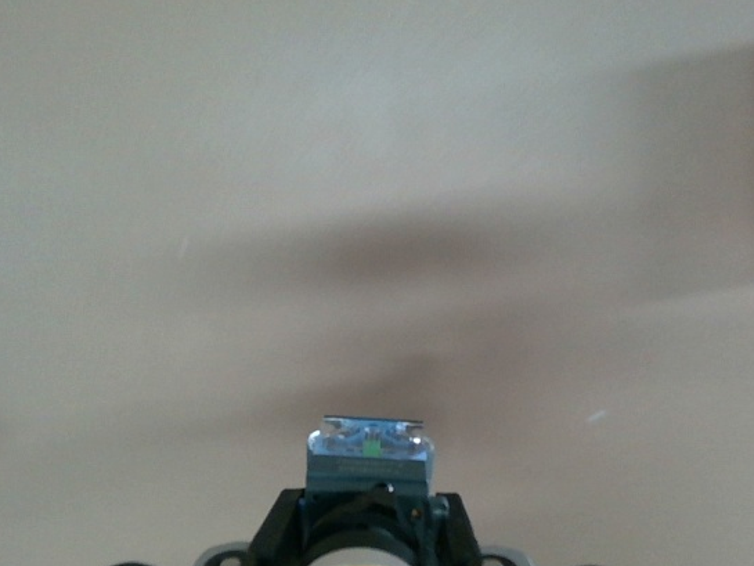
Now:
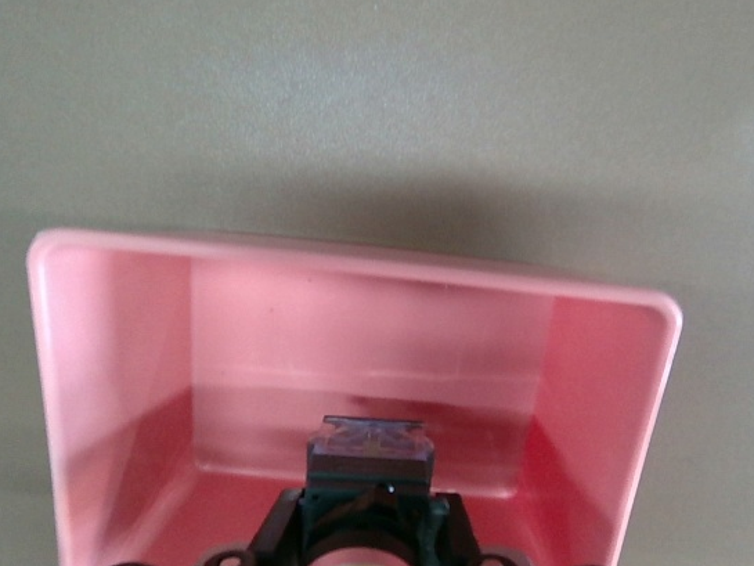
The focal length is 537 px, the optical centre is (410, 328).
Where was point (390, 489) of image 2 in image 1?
moved
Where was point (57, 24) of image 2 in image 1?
out of view
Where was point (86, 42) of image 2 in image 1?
out of view
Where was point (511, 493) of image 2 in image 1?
out of view
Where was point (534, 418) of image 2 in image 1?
out of view
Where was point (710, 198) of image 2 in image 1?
out of view
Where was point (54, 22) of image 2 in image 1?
out of view
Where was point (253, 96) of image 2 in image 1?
out of view
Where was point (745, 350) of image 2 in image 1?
out of view
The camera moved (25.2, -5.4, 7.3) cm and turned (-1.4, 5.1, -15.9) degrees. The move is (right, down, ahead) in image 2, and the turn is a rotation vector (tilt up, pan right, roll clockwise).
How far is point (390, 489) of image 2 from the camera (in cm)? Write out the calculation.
In image 1: it moved, so can't triangulate
Estimated depth ≈ 13.4 cm
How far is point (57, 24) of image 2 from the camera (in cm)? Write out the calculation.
In image 1: out of view, so can't triangulate
Estimated depth ≈ 16.4 cm
